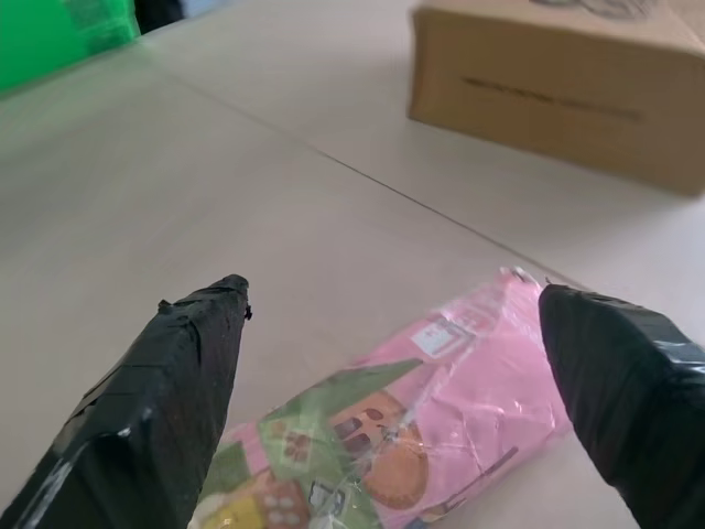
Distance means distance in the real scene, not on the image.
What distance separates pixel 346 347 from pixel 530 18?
0.227m

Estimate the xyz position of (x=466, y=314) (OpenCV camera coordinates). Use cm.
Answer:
(4.8, 2.0, 17.5)

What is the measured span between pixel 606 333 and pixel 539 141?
26.0 centimetres

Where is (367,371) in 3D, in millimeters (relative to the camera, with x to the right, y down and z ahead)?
(8, 40, 163)

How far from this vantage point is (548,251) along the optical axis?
26.6 centimetres

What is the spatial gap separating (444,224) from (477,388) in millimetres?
156

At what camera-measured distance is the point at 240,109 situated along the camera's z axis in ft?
1.283

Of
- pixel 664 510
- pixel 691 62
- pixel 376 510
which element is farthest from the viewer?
pixel 691 62

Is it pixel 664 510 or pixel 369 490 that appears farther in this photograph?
pixel 369 490

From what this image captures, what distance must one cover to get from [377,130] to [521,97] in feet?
0.380

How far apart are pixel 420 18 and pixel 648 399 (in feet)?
0.957

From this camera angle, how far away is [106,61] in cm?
47.4

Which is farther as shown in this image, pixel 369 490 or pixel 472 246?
pixel 472 246

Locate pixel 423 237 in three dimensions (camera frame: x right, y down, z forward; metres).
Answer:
(0.050, -0.017, 0.279)

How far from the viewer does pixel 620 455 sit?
70 millimetres

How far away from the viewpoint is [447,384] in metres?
0.150

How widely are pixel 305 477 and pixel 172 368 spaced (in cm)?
9.1

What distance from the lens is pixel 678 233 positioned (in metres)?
0.272

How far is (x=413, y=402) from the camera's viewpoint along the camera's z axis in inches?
5.83

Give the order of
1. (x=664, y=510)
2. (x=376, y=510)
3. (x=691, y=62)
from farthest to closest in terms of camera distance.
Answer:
(x=691, y=62) → (x=376, y=510) → (x=664, y=510)

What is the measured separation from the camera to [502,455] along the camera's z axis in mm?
136

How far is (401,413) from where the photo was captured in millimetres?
146

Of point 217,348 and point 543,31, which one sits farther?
point 543,31
